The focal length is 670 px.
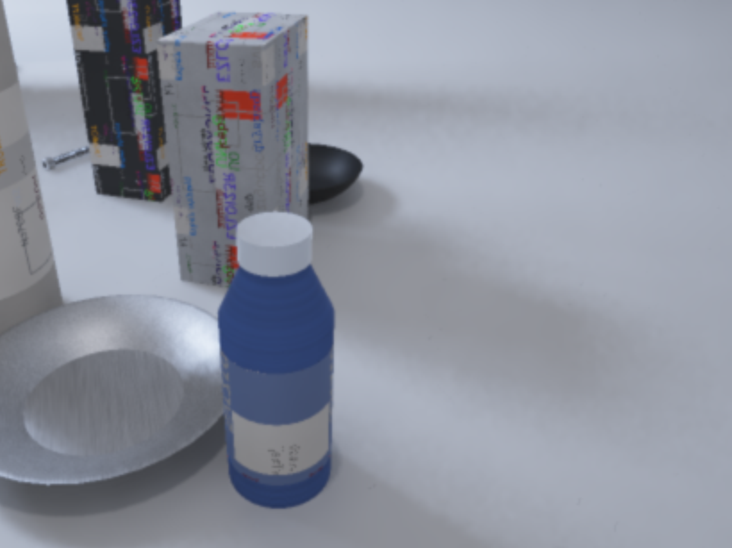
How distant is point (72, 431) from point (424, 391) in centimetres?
18.8

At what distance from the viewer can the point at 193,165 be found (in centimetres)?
41.8

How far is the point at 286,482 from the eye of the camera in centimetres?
30.1

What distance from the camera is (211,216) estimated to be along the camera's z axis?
0.436 metres

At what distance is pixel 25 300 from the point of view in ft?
1.245

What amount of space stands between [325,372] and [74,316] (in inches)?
7.68

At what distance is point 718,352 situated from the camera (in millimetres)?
431

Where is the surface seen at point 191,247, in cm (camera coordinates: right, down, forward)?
(-12.0, -1.8, 45.1)

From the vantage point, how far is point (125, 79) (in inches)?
20.55

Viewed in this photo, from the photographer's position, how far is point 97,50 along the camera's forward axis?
0.514m

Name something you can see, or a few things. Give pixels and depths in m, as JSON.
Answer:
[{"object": "bottle", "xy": [277, 365], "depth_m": 0.266}, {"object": "plate", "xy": [90, 390], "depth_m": 0.360}, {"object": "box", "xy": [232, 131], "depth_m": 0.402}]

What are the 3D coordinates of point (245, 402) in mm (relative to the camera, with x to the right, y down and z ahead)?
(-51, 53, 279)

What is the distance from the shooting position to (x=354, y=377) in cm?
39.0
